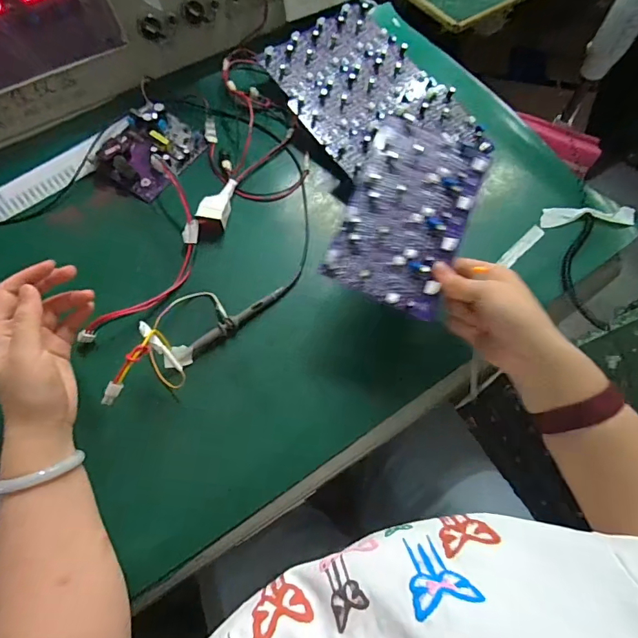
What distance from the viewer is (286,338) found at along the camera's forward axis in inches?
18.33

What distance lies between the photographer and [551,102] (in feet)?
3.587

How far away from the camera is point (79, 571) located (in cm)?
33.1

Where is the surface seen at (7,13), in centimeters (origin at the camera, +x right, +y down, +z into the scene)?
(-33.7, -33.0, 46.5)

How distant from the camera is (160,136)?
0.533 m

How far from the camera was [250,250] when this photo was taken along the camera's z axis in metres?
0.512

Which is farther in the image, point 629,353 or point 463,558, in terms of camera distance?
point 629,353

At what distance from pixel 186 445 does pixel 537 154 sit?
57.0 cm

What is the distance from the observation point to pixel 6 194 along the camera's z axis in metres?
0.520

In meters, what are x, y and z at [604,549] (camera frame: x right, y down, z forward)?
(0.164, 0.132, 0.247)

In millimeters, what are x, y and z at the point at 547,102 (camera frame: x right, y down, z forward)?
(585, -553, 1099)

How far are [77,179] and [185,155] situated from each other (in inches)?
5.36

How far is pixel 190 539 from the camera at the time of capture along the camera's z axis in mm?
398

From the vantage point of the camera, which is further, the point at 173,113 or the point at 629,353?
the point at 629,353

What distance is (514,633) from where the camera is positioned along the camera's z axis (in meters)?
0.211

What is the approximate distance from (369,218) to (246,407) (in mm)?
228

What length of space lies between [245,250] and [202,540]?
0.309 meters

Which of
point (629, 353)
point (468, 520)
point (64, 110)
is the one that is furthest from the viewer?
point (629, 353)

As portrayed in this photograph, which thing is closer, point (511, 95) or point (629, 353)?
point (629, 353)

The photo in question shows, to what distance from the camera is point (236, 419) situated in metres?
0.443

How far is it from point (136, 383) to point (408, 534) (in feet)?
0.952

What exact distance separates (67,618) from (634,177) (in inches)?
69.58

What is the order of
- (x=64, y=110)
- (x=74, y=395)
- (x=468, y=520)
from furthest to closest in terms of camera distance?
(x=64, y=110), (x=74, y=395), (x=468, y=520)
